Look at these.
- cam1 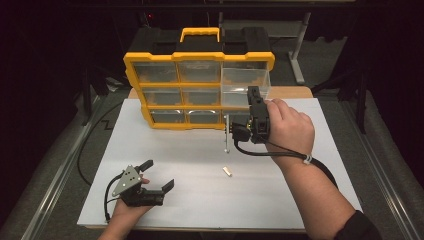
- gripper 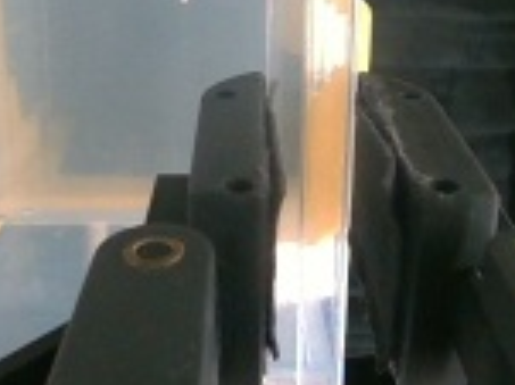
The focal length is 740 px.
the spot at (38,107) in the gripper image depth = 19.8 centimetres
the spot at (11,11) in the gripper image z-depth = 18.7 centimetres
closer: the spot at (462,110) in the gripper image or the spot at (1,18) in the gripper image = the spot at (1,18) in the gripper image
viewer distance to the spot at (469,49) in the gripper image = 196.4 centimetres
